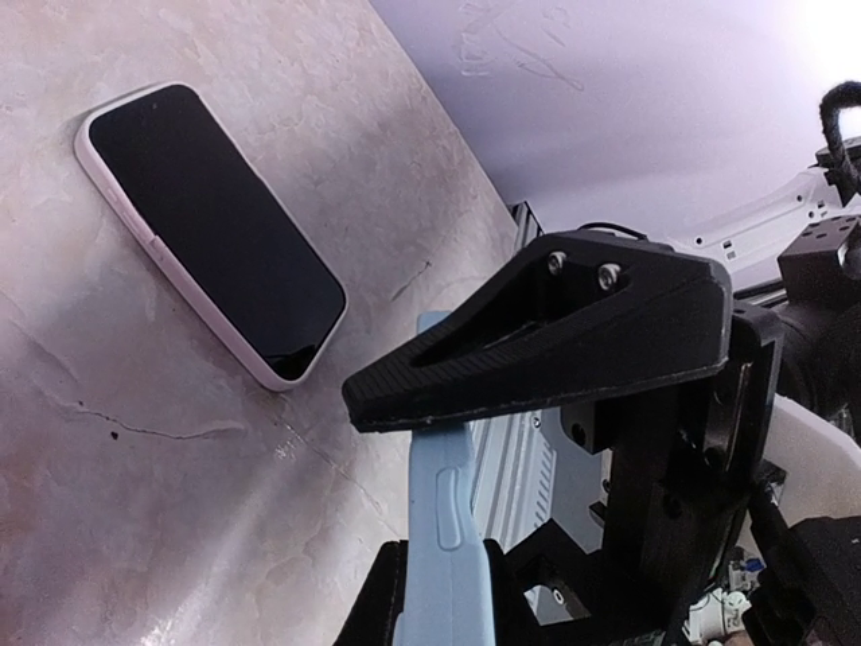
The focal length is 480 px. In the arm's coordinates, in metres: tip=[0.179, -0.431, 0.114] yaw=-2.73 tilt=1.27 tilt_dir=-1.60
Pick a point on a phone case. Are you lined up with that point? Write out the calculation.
Phone case: pixel (94, 164)
Where the gripper would land if lowered vertically: (205, 561)
Offset right in the image ~ -0.095 m
Offset up in the image ~ 0.124 m
Image right, in the arm's axes = (cos(yaw), sin(yaw)) = (cos(-2.73), sin(-2.73)) = (-0.916, -0.400)
Image up, in the arm's axes = (-sin(yaw), cos(yaw)) = (0.400, -0.916)
Move = offset right * image right + offset up * image up = -0.095 * (-0.916, -0.400) + 0.124 * (0.400, -0.916) = (0.137, -0.076) m
New position = tip + move = (0.179, -0.431) + (0.137, -0.076) = (0.316, -0.507) m
Distance to move = sqrt(0.137**2 + (-0.076)**2) = 0.157 m
Lined up (within 0.02 m)? 0.157 >= 0.02, so no
